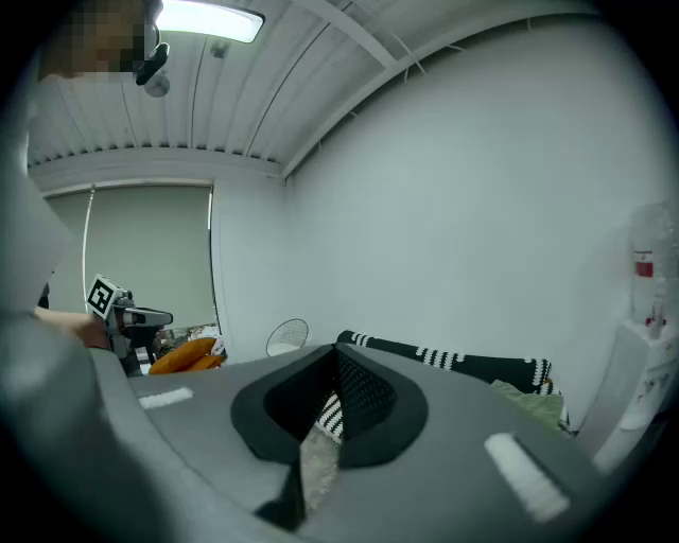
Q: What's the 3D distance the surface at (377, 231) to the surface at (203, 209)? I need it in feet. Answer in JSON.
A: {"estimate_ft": 7.9}
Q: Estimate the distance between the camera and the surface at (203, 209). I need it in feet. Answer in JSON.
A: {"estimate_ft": 6.1}
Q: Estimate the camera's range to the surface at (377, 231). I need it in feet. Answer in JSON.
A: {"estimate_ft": 4.6}
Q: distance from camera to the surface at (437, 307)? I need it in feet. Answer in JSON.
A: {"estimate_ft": 3.5}
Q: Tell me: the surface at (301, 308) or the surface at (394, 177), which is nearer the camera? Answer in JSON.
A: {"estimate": "surface at (394, 177)"}
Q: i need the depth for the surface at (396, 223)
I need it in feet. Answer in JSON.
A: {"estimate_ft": 4.1}
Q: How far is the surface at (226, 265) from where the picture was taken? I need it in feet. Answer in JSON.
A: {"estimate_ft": 6.2}
